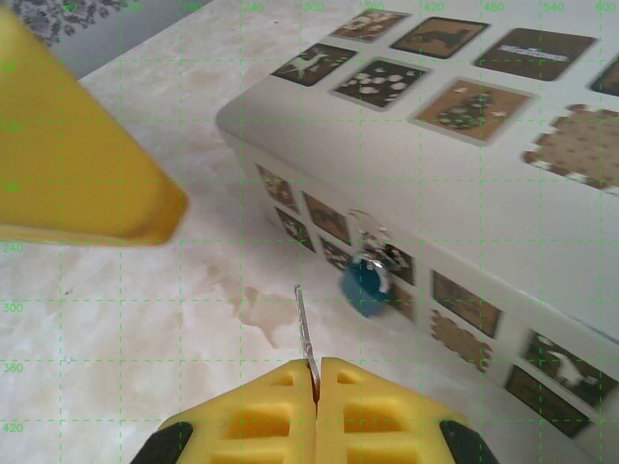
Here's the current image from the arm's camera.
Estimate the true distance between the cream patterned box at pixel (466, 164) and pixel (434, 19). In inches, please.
I'd say 5.0 inches.
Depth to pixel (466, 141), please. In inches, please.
Estimated at 5.8 inches.
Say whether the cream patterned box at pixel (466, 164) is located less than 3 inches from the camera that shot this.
No
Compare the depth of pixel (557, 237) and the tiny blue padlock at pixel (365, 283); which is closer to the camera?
Pixel (557, 237) sits closer.
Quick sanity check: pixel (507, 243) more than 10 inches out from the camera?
No
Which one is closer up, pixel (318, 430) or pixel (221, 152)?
Pixel (318, 430) sits closer.
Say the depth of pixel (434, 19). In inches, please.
About 8.7 inches from the camera.
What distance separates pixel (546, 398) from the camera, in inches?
About 5.5 inches.
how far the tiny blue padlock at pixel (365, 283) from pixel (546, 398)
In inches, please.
The distance is about 3.2 inches.
